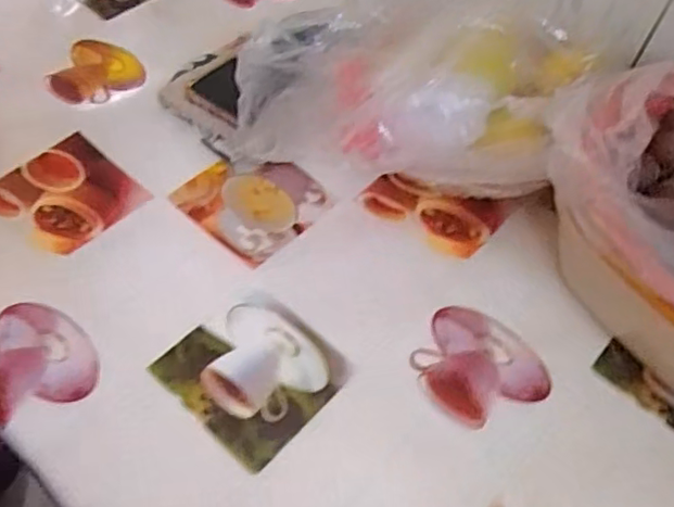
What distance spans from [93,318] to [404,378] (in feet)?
0.696

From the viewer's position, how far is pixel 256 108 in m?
0.438

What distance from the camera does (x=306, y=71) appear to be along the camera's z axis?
0.439 meters

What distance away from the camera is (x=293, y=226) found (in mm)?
505

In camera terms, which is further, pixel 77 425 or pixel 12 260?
pixel 12 260

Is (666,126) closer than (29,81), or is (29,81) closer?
(666,126)

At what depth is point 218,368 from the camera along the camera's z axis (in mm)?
428

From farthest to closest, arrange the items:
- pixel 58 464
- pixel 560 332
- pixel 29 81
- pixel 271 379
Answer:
pixel 29 81 → pixel 560 332 → pixel 271 379 → pixel 58 464

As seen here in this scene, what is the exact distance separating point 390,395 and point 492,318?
0.097 m

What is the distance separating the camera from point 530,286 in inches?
19.43

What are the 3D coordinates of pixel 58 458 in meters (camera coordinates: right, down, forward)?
(-0.163, 0.120, 0.377)

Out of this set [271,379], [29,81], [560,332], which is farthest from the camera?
[29,81]

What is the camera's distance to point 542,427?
1.406 ft

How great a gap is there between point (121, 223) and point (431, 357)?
24.7 centimetres

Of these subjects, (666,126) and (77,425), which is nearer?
(77,425)

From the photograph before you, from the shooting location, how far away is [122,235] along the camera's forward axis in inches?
19.02

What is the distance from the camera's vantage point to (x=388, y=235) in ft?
1.683

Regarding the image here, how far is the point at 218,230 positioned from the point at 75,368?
14.6 cm

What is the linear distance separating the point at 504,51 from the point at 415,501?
0.299 m

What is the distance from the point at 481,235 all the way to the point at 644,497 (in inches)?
8.12

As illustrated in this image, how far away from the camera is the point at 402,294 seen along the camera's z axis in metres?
0.477

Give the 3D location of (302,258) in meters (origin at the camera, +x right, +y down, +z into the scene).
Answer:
(-0.026, 0.004, 0.489)

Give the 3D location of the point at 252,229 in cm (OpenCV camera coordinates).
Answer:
(-6.5, -1.8, 50.1)
